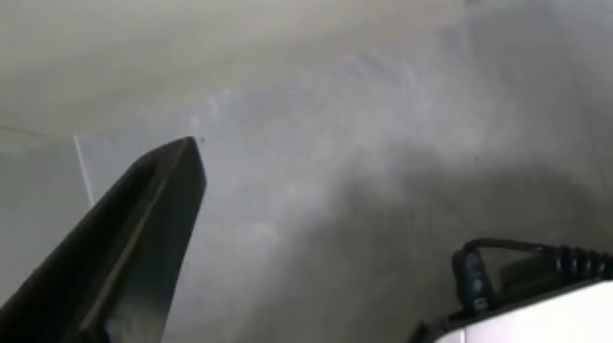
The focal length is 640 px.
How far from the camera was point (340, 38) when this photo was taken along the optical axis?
1.791 ft

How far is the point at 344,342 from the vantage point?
0.69 meters

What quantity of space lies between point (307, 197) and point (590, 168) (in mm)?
313

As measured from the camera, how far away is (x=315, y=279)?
70.1 centimetres

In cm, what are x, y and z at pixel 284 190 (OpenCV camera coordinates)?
(-2.4, 2.1, 71.2)

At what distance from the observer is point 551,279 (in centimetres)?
45.0

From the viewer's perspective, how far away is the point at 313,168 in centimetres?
71.0

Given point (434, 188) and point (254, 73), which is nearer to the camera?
point (254, 73)

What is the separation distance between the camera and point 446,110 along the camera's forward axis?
2.282ft

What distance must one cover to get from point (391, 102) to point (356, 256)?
17.4 cm

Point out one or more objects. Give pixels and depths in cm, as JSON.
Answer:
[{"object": "grey floor", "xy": [319, 219], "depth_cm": 70.5}]

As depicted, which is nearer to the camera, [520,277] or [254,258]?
[520,277]

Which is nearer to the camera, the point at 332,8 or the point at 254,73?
the point at 332,8

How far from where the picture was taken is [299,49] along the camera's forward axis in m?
0.54

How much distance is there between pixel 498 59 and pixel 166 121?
373mm

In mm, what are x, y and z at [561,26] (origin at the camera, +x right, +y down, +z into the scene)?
(282, -162, 684)

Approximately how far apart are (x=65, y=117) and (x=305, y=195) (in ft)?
0.87

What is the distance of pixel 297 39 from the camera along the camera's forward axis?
52.0 cm
